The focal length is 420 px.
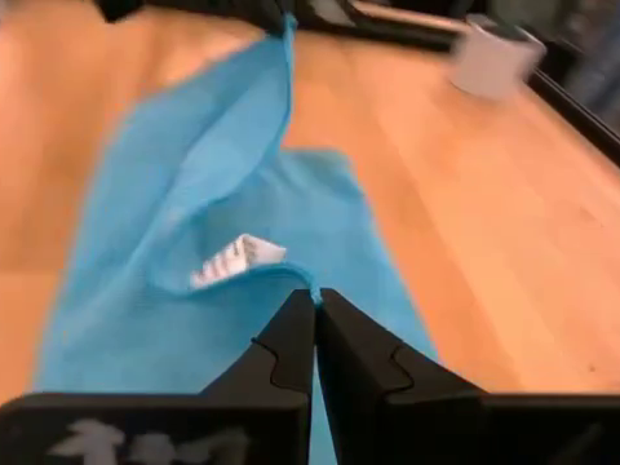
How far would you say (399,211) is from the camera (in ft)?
1.199

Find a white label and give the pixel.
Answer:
(231,260)

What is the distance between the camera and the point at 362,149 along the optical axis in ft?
1.377

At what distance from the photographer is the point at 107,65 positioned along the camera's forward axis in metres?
0.410

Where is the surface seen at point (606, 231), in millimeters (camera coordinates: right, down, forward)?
(284, -1, 429)

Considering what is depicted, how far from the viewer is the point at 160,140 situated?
0.937 feet

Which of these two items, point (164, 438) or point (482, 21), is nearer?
point (164, 438)

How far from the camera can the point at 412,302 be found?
29.1 cm

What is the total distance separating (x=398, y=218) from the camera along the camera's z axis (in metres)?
0.356

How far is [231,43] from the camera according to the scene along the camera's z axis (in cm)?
52.0

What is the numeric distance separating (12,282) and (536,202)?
450 millimetres

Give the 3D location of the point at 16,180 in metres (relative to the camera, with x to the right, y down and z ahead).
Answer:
(-0.206, -0.037, 0.274)

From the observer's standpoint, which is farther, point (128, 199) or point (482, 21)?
point (482, 21)

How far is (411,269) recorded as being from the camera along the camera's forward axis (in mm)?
318

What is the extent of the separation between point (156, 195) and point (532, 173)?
15.85 inches

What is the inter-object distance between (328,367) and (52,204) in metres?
0.258

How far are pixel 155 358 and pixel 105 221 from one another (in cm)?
9.7

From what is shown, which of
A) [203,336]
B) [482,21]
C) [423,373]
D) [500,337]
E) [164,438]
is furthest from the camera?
[482,21]
